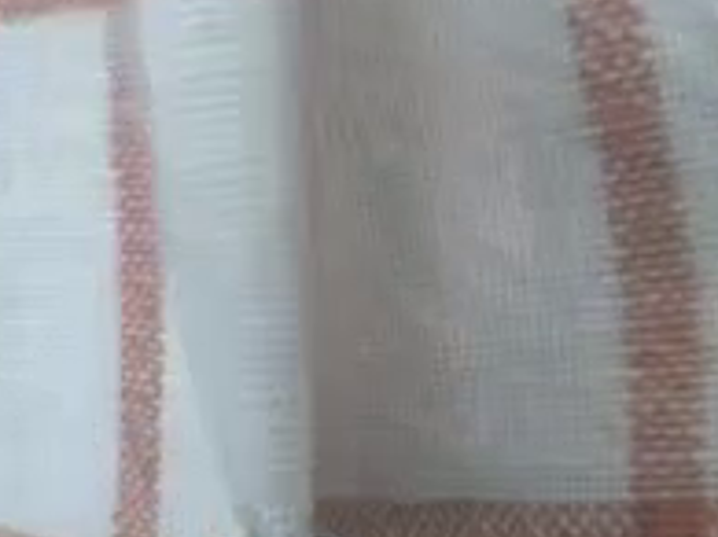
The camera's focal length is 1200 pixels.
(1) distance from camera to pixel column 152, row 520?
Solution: 14.3 cm
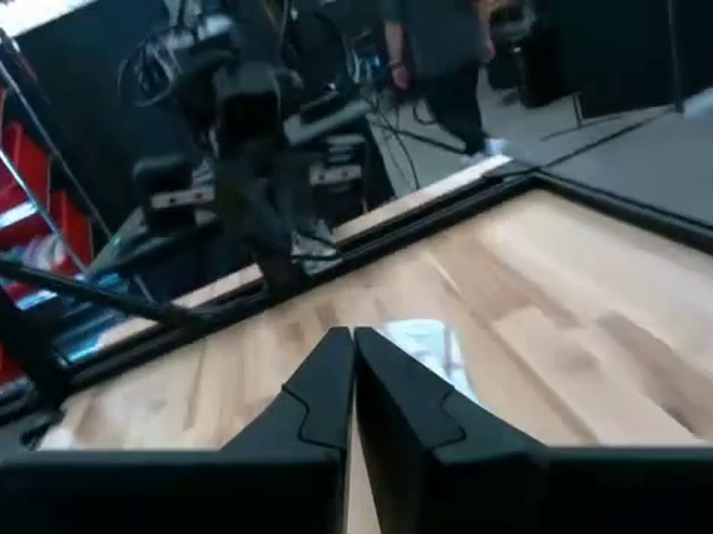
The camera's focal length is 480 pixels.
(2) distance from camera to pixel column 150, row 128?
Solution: 226.7 cm
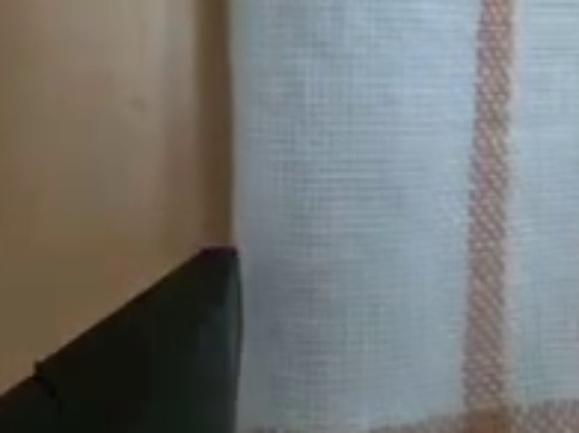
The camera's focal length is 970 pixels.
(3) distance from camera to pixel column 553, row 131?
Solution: 13.6 cm
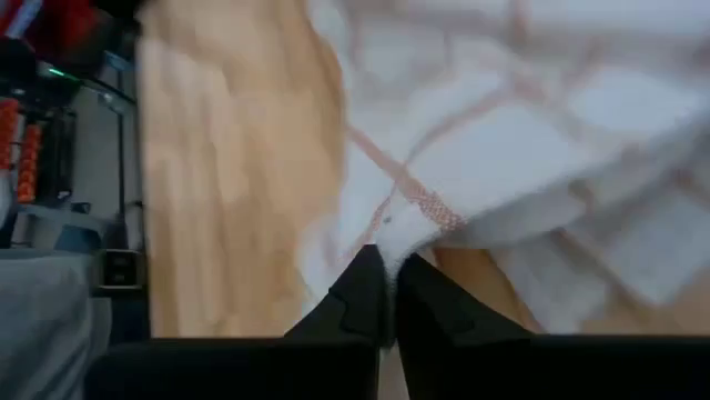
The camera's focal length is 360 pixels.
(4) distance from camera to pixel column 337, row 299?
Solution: 7.0 cm
